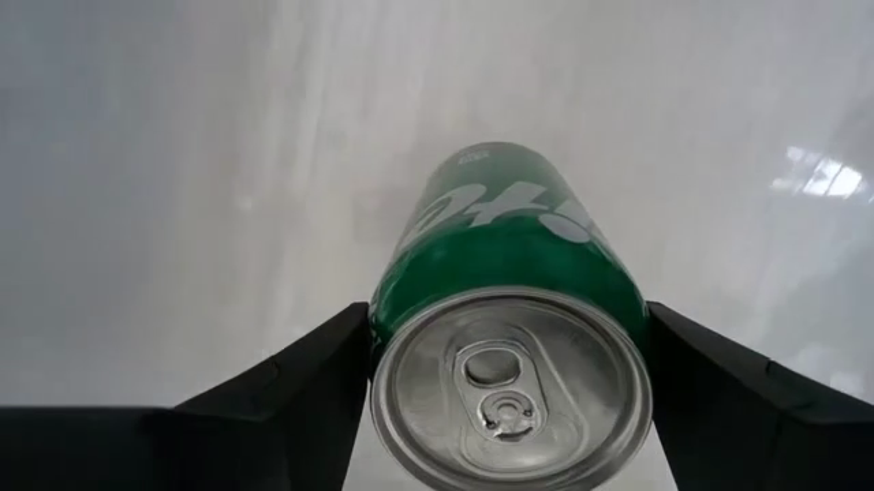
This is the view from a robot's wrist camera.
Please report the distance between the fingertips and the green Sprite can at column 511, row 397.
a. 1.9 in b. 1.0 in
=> b
